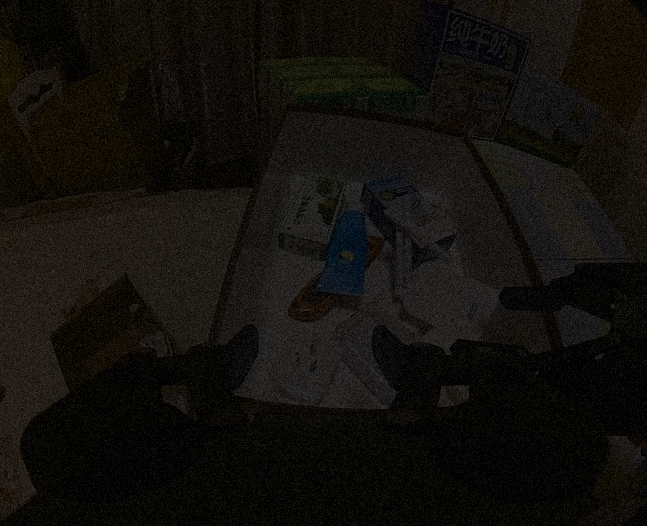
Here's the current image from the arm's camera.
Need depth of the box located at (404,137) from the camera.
37.1 centimetres
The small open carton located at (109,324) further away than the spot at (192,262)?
no
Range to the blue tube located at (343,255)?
32.1 centimetres
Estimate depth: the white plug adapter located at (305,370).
23.8 centimetres
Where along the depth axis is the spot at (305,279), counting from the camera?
32.8 centimetres
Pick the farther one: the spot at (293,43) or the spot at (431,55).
the spot at (293,43)
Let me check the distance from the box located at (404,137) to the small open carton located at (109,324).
62.6 centimetres
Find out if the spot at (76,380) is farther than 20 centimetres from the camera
yes
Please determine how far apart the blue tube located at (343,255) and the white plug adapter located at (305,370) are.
13.2 centimetres
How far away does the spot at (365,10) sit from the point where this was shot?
101.5 centimetres
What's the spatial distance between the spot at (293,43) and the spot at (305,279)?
129.3 centimetres
